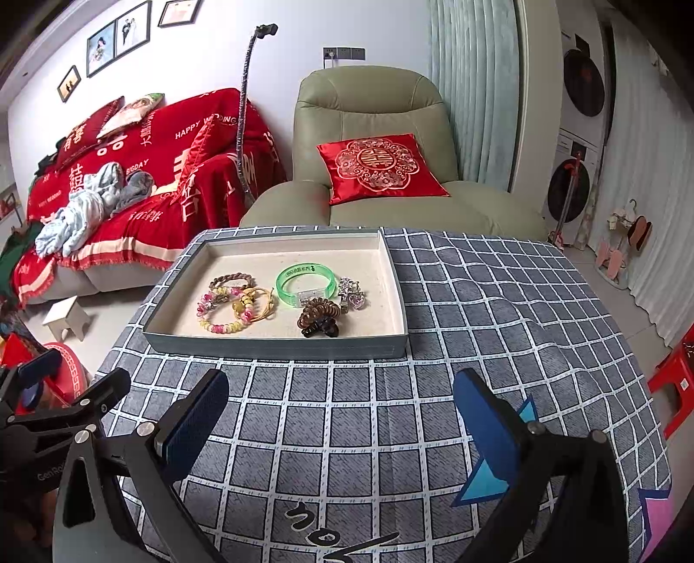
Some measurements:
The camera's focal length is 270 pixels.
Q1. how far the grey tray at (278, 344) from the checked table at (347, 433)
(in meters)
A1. 0.103 meters.

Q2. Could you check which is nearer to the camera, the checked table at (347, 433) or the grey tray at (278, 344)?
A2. The checked table.

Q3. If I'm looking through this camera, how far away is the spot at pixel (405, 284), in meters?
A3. 0.349 meters.

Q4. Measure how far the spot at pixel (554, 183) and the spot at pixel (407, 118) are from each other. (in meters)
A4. 1.017 meters.

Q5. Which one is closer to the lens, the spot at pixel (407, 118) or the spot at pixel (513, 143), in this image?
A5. The spot at pixel (513, 143).

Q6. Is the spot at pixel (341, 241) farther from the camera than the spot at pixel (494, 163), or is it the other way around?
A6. The spot at pixel (494, 163).

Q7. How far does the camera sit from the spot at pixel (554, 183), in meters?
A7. 1.127 meters.

